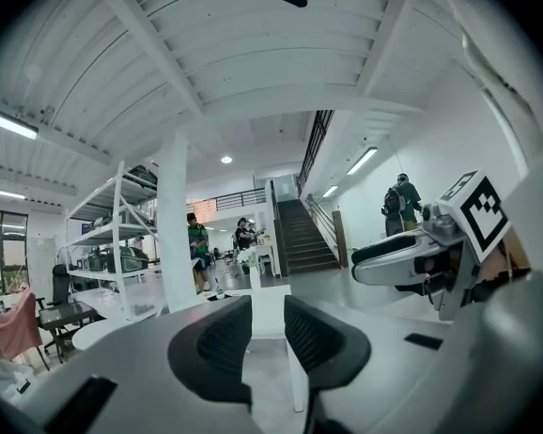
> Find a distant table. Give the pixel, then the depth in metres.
(269, 308), 0.72 m
